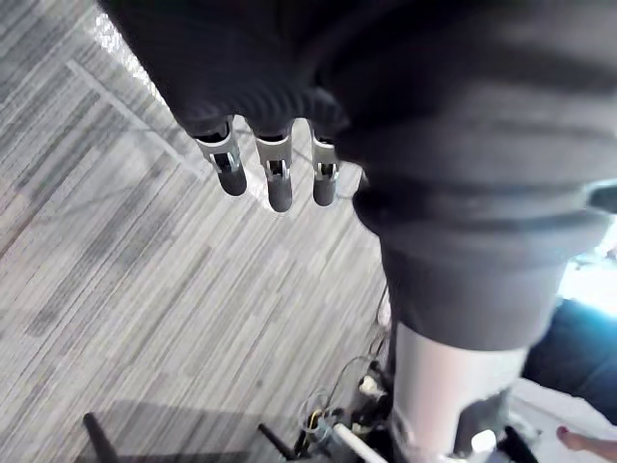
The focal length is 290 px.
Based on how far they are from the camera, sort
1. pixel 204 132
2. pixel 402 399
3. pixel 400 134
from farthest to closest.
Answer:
1. pixel 204 132
2. pixel 402 399
3. pixel 400 134

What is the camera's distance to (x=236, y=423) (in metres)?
1.080

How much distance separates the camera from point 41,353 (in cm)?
58.9

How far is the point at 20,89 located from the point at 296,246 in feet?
2.520

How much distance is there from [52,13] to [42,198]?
1.022 ft

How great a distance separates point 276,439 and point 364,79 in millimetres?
1322

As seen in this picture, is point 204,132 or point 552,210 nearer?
point 552,210

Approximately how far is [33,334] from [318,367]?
1092 mm

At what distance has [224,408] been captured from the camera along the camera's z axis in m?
1.011

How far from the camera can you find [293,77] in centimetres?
6.3

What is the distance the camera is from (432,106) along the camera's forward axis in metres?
0.045

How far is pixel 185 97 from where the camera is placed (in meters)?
0.074

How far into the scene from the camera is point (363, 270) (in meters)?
1.478

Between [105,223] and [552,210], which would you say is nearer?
[552,210]

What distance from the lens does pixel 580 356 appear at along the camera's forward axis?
1.170 metres

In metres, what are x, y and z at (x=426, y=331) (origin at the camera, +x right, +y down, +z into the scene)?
(0.026, 0.021, 0.070)

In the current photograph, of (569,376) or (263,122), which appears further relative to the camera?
(569,376)

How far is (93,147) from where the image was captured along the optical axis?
0.562m

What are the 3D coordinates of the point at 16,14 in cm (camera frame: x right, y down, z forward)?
(-47.7, -36.1, 44.0)

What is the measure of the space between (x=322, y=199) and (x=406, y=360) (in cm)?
11.1

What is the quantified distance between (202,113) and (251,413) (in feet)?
4.174

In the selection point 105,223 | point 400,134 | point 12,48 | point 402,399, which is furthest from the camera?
point 105,223

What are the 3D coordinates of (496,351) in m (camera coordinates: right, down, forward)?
(0.041, 0.025, 0.066)
